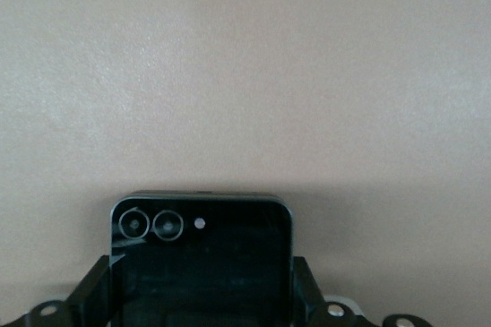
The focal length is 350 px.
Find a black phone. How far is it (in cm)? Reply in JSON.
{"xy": [201, 260], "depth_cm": 13.1}
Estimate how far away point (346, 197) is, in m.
0.163
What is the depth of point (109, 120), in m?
0.154
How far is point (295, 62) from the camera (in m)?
0.163
